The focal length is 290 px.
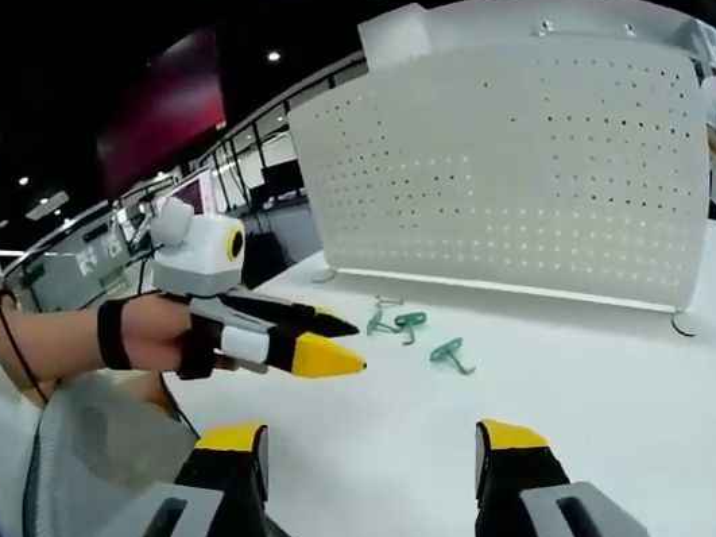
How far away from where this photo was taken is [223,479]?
0.058 meters

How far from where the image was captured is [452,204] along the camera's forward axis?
0.405 m

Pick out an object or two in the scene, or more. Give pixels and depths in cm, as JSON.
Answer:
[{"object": "plate", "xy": [515, 162], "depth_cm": 31.6}, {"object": "hooks", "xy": [448, 354], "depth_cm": 30.1}]

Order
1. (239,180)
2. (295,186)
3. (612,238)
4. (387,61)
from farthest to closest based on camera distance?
(239,180) → (295,186) → (387,61) → (612,238)

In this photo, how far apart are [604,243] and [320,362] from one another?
0.378 m

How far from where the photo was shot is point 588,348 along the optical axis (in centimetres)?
24.0

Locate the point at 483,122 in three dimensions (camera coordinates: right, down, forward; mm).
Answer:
(163, -200, 319)

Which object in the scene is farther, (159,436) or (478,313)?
(478,313)

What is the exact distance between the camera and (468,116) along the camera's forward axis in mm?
328

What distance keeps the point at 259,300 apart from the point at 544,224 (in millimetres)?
362

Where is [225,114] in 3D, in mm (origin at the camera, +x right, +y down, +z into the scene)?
(-331, -392, 583)

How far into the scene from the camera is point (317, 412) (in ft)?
0.909

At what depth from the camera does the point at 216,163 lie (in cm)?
538.5

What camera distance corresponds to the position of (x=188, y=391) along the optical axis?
0.349 meters

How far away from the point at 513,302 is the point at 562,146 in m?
0.234

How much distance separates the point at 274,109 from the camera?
4361 millimetres

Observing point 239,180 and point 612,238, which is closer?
point 612,238

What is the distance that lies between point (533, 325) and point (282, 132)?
5145 millimetres
